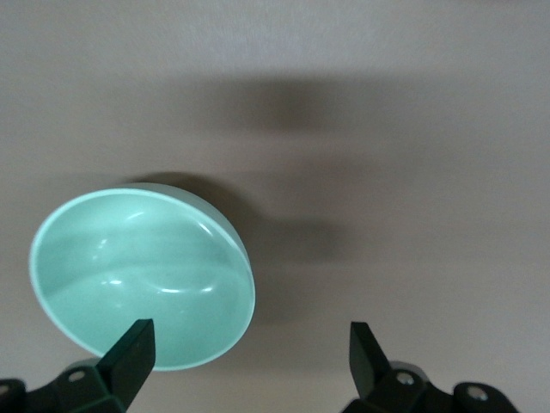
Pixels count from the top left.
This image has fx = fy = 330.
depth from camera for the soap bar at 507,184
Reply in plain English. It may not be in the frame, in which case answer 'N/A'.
N/A
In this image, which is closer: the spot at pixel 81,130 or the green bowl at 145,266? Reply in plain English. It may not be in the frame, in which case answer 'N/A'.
Comparing how far the spot at pixel 81,130 and the green bowl at 145,266 are from the camera, the nearer is the spot at pixel 81,130.
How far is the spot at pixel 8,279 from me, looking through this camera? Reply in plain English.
The spot at pixel 8,279 sits 10.6 inches from the camera.
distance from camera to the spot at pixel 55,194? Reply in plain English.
Along the camera's viewing axis, the spot at pixel 55,194 is 9.3 inches out.
